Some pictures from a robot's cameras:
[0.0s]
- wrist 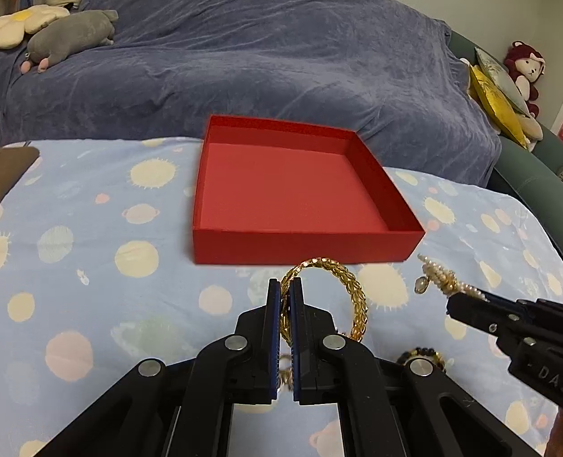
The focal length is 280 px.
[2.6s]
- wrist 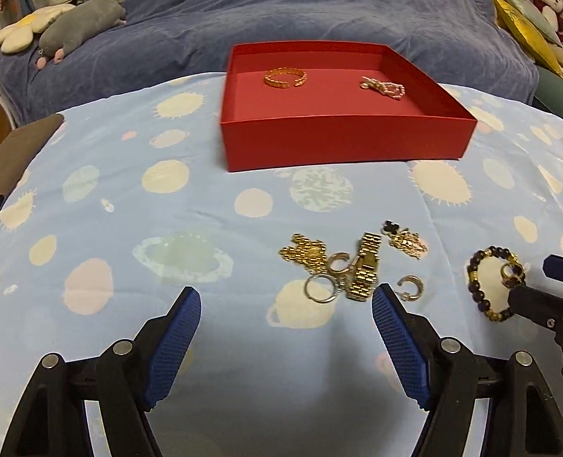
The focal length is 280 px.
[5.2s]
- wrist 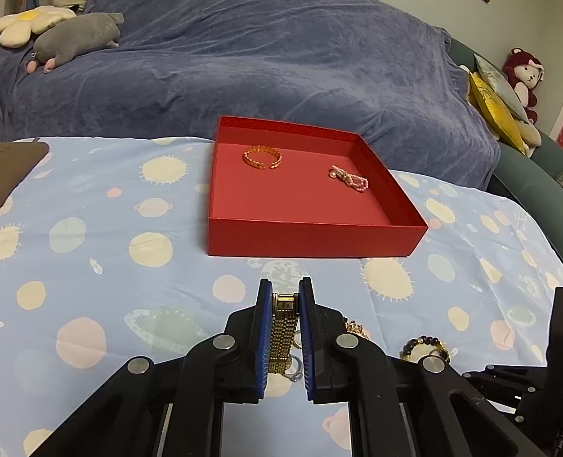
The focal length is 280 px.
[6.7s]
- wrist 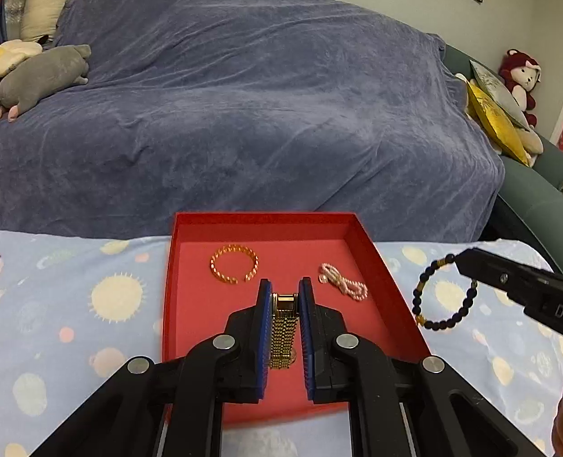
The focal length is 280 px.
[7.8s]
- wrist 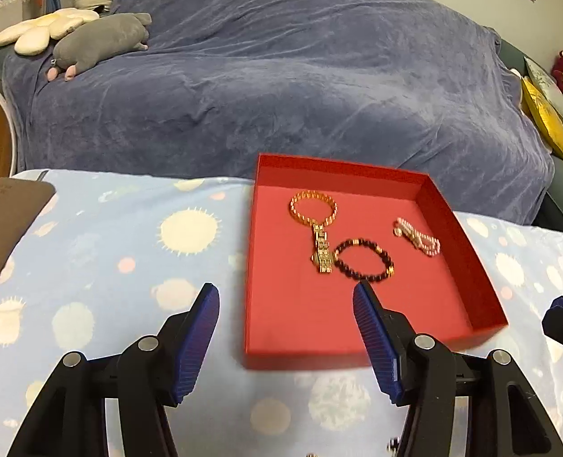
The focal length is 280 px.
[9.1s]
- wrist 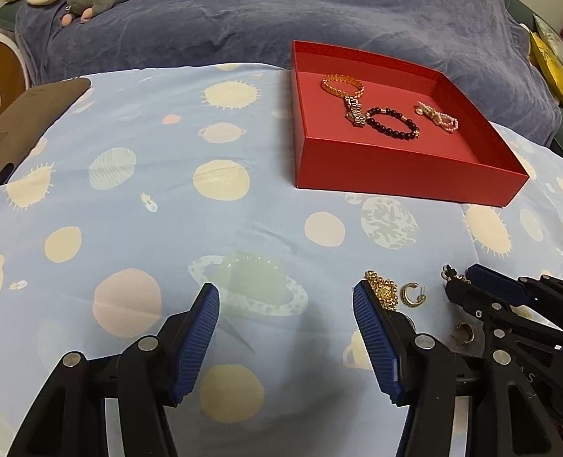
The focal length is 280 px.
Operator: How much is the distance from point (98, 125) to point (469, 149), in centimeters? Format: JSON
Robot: {"result_cm": 44.6}
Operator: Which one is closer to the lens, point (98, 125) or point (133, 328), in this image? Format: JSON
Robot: {"result": "point (133, 328)"}
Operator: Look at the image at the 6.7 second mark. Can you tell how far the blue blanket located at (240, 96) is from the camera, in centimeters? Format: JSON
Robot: {"result_cm": 82.3}
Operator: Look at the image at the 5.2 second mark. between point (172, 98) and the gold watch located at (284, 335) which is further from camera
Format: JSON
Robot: {"result": "point (172, 98)"}
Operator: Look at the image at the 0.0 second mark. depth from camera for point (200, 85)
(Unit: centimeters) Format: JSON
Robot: {"result_cm": 70.8}
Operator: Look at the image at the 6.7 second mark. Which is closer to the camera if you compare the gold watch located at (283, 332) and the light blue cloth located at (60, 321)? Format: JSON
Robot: {"result": "gold watch"}
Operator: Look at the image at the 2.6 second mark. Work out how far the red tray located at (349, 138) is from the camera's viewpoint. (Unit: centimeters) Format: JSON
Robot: {"result_cm": 21.6}
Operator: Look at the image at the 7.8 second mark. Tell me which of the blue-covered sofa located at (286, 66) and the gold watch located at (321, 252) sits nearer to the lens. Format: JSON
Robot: {"result": "gold watch"}
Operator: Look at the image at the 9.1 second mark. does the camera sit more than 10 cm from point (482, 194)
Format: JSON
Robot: {"result": true}
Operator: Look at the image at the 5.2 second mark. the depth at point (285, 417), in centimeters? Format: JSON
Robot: {"result_cm": 16.8}
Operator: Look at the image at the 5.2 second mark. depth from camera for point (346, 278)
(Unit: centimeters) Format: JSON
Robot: {"result_cm": 28.0}
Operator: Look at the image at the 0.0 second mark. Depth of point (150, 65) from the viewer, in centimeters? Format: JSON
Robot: {"result_cm": 69.3}
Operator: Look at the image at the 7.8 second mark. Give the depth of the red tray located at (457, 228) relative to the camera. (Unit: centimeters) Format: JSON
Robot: {"result_cm": 28.2}
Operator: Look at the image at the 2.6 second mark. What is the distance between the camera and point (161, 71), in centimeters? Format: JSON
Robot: {"result_cm": 68.2}
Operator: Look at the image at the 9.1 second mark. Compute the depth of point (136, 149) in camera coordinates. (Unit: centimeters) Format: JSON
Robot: {"result_cm": 22.3}
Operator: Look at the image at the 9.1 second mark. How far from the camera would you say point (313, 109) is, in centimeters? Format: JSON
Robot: {"result_cm": 29.2}
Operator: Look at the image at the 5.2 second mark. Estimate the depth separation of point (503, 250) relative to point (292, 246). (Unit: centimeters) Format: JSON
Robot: {"result_cm": 11.4}
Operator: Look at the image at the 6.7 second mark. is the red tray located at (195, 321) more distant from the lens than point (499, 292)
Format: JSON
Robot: {"result": false}
